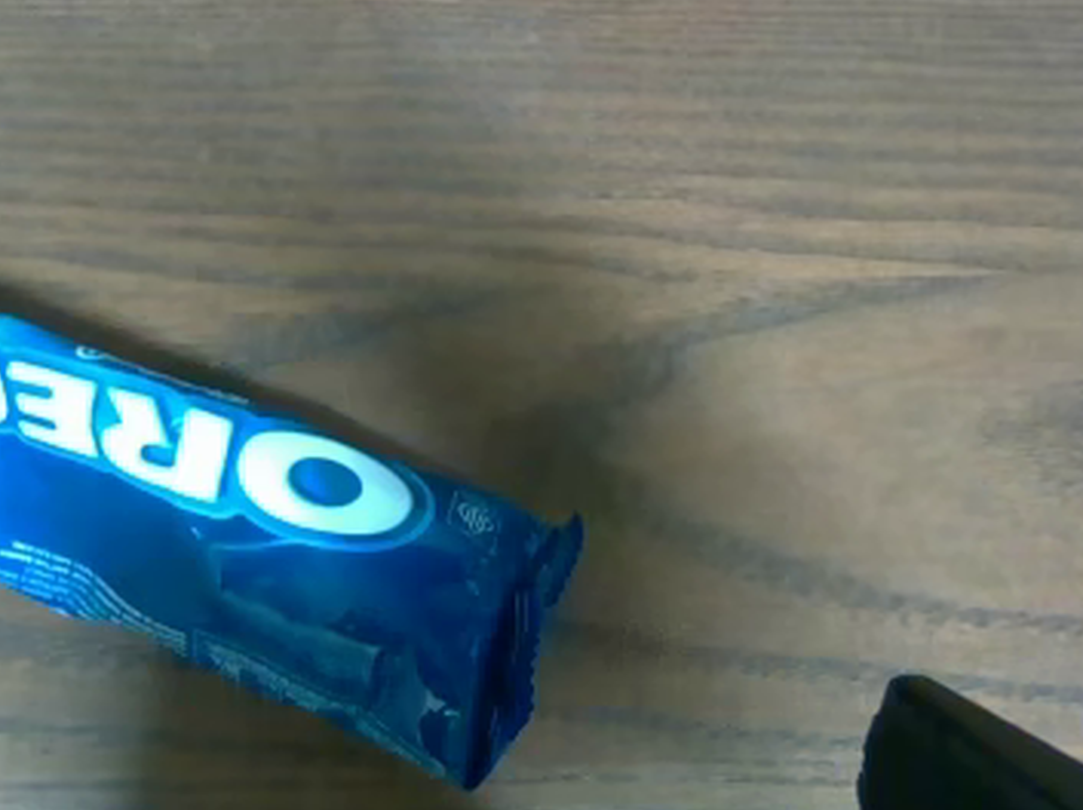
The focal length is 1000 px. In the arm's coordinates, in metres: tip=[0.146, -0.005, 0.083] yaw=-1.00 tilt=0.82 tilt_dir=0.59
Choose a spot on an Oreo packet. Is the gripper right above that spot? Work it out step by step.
Oreo packet: pixel (348, 578)
Spot straight below the gripper: (396, 737)
Offset right in the image ≈ -0.007 m
Offset up in the image ≈ 0.024 m
Image right, in the arm's axes = (cos(yaw), sin(yaw)) = (cos(-1.00), sin(-1.00)) = (0.540, -0.841)
Image up, in the arm's axes = (-sin(yaw), cos(yaw)) = (0.841, 0.540)
Move = offset right * image right + offset up * image up = -0.007 * (0.540, -0.841) + 0.024 * (0.841, 0.540) = (0.016, 0.019) m
Goal = tip + move = (0.146, -0.005) + (0.016, 0.019) = (0.162, 0.014) m
Distance to move = sqrt(0.016^2 + 0.019^2) = 0.025 m
Lined up (within 0.02 m)? 0.025 >= 0.02, so no
